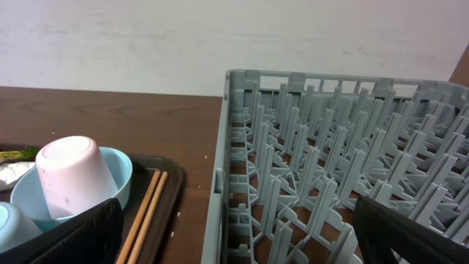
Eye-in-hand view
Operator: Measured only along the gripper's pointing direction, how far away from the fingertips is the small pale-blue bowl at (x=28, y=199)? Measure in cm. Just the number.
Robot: 13
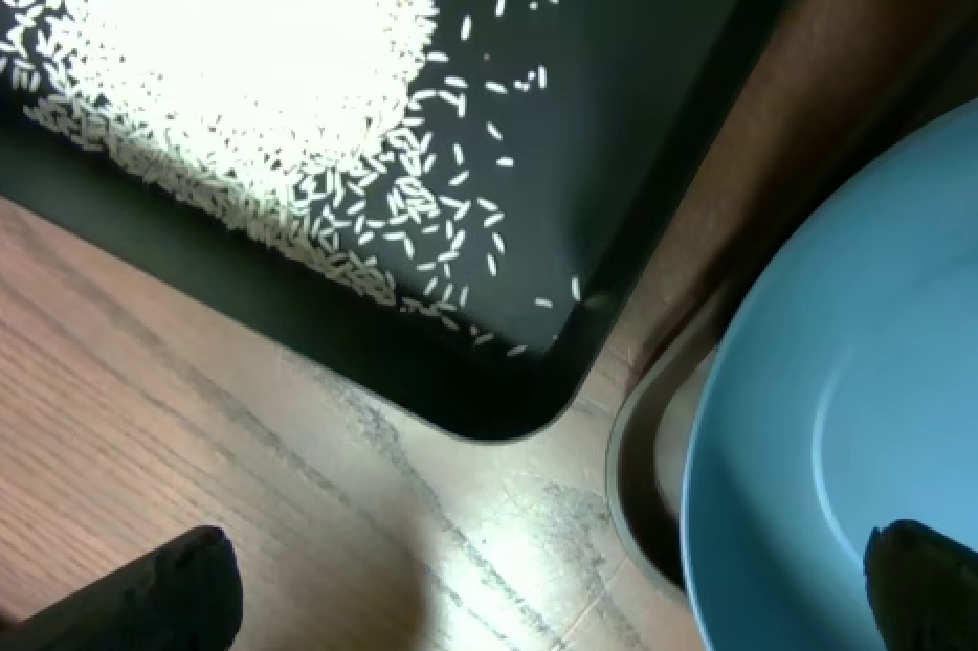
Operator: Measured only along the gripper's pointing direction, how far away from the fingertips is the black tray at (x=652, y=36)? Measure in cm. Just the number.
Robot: 13
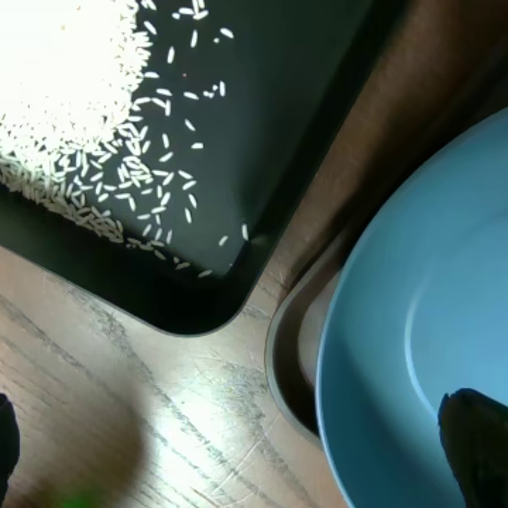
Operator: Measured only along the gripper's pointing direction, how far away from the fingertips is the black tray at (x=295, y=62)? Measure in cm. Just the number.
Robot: 13
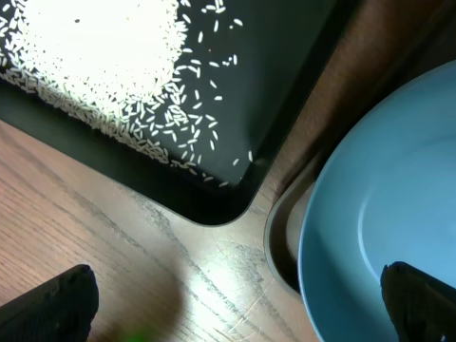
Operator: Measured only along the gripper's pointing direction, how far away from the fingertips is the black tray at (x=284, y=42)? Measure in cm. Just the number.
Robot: 13
